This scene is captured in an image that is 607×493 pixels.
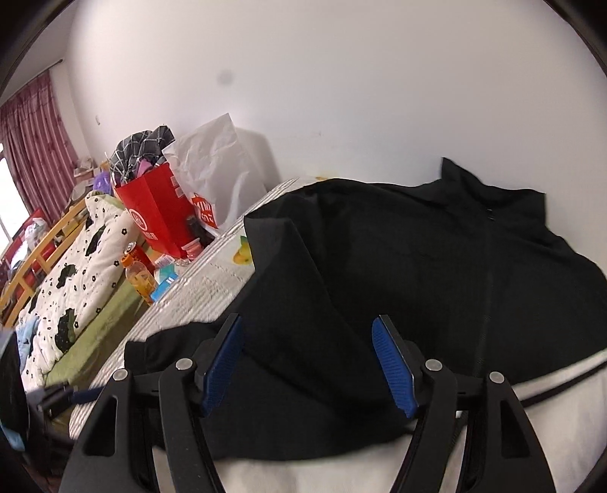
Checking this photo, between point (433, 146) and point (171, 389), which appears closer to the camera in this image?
point (171, 389)

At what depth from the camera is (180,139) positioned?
1.254 feet

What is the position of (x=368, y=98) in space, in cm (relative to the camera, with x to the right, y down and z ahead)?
(9.2, -24.2, 29.3)

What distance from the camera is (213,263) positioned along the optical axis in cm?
31.1

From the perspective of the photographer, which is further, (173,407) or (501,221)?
(501,221)

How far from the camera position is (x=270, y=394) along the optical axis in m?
0.15

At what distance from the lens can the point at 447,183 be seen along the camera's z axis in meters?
0.29

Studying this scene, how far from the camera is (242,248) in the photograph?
12.61 inches

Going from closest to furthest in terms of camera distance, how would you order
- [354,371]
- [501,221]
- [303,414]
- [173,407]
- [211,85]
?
[173,407] → [303,414] → [354,371] → [501,221] → [211,85]

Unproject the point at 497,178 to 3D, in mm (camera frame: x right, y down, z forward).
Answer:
(286, -117, 255)

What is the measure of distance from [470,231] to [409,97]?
0.21m

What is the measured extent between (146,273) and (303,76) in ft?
1.72

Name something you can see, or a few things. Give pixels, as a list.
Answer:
- spotted quilt [72, 266]
- folded sleeve [296, 303]

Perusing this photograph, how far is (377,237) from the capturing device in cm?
28.5

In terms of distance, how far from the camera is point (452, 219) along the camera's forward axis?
284 millimetres

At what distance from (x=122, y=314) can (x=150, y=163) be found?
0.55 m

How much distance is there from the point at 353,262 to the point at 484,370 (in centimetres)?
18.7

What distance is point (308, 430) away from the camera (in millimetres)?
131
